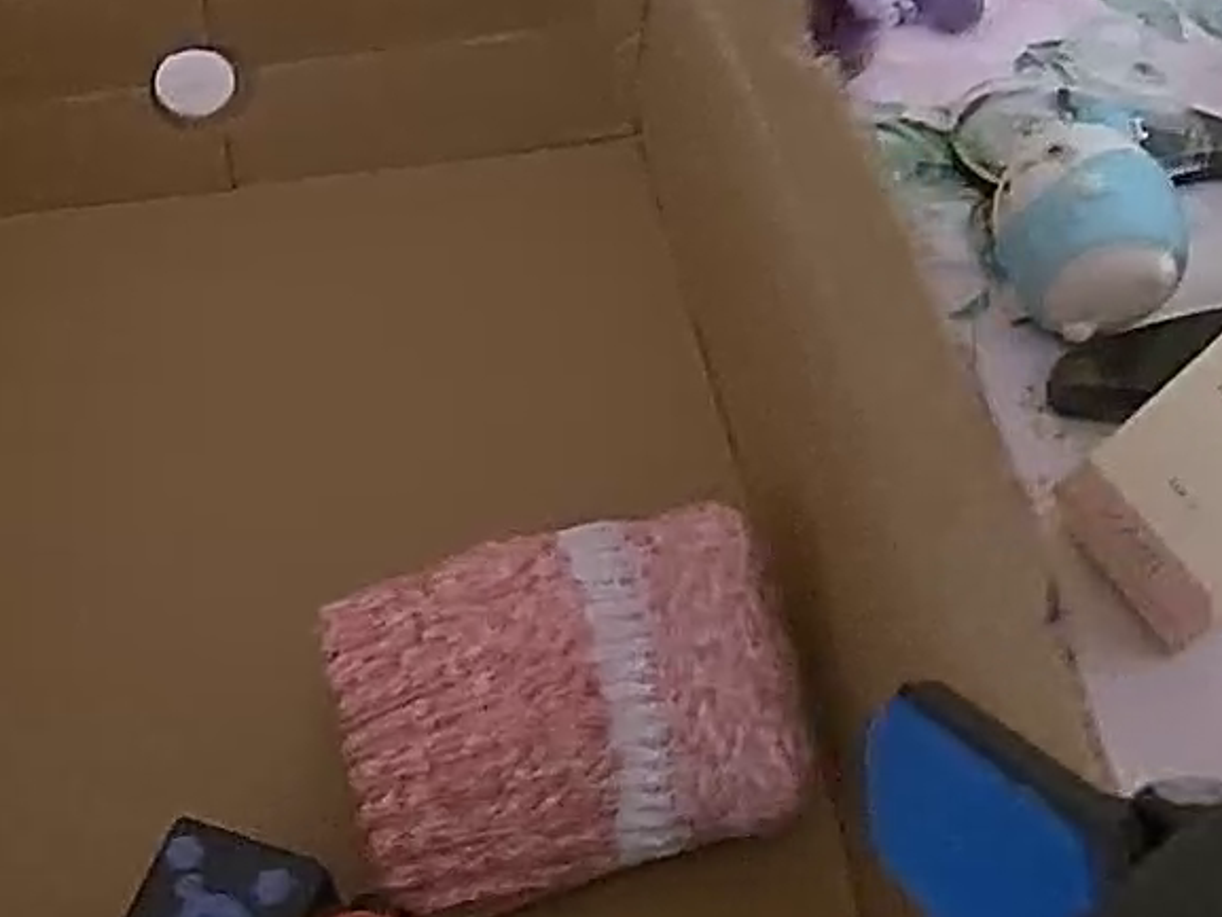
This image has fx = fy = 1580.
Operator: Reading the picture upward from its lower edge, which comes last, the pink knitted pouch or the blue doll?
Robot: the blue doll
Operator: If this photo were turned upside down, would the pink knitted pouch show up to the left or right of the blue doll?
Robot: right
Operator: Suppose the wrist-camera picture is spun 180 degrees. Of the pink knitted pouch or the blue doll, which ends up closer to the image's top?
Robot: the pink knitted pouch
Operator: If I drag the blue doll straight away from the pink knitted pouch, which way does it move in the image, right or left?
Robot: right
